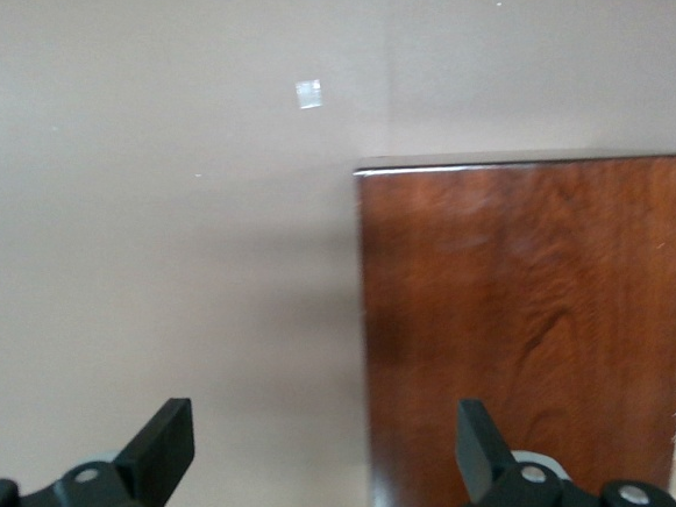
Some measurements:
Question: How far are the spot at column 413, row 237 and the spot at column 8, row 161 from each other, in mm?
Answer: About 529 millimetres apart.

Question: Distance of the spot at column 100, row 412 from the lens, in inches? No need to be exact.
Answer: I'd estimate 25 inches.

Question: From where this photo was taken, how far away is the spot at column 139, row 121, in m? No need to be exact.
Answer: Somewhere near 0.54 metres.

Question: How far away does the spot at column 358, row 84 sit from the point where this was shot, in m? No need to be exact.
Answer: It's about 0.51 metres away.

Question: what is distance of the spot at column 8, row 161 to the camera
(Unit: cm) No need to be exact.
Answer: Roughly 56 centimetres from the viewpoint.

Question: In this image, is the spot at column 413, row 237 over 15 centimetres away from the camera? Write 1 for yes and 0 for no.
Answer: 1

